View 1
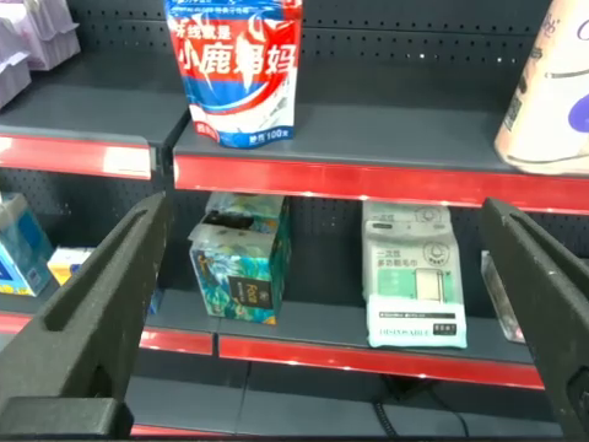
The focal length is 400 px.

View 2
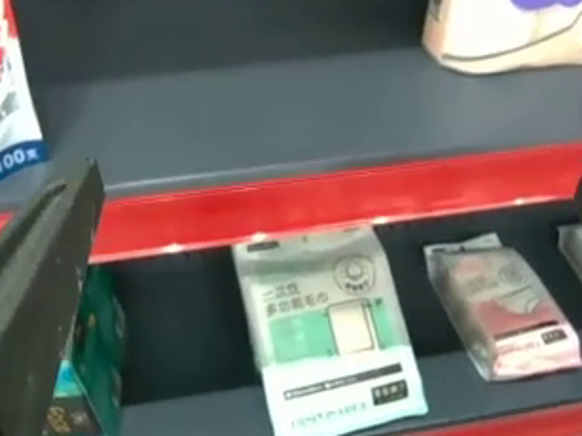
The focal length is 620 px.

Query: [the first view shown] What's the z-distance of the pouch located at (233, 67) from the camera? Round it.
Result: The distance from the camera to the pouch located at (233, 67) is 46cm.
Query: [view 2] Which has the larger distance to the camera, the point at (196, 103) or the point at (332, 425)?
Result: Of the pair the point at (196, 103) and the point at (332, 425), the one farther out is the point at (332, 425).
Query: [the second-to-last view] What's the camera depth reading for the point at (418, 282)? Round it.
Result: The camera depth at the point at (418, 282) is 76cm.
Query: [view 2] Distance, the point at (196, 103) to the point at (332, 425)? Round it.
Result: Measured in 3D, the distance from the point at (196, 103) to the point at (332, 425) is 40cm.
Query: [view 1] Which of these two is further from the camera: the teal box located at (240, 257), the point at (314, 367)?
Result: Of the teal box located at (240, 257) and the point at (314, 367), the one sitting further away is the point at (314, 367).
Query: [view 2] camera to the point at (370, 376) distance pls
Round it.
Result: The point at (370, 376) is at a depth of 72cm.
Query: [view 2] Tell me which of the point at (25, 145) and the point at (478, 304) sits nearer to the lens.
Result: Weighing the point at (25, 145) against the point at (478, 304) for camera distance, the nearer is the point at (25, 145).
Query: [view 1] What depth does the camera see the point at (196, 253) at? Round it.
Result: The camera sees the point at (196, 253) at a depth of 71cm.
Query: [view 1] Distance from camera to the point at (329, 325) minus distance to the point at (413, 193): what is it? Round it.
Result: Depth-wise, the point at (329, 325) exceeds the point at (413, 193) by 33cm.
